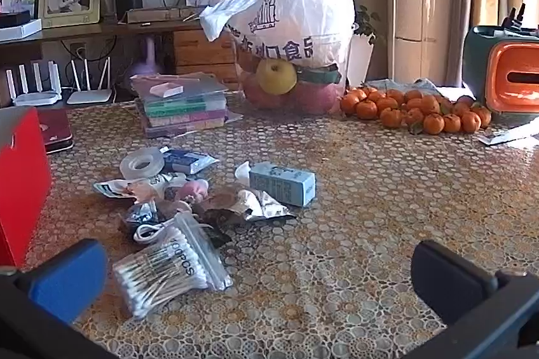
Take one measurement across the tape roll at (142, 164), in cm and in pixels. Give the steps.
True size ≈ 6.0 cm
Edges: (120, 167), (164, 160)
Apparent size = sqrt((164 - 120)^2 + (167 - 160)^2) = 45 px
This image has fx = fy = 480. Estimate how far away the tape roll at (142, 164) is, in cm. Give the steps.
Distance = focal length * true size / apparent size = 480 * 6.0 / 45 = 64.0 cm
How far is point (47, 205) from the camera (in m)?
0.537
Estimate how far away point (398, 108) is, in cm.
79.9
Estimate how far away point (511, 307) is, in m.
0.075
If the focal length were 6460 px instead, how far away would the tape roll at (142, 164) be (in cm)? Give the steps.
Distance = focal length * true size / apparent size = 6460 * 6.0 / 45 = 861.3 cm
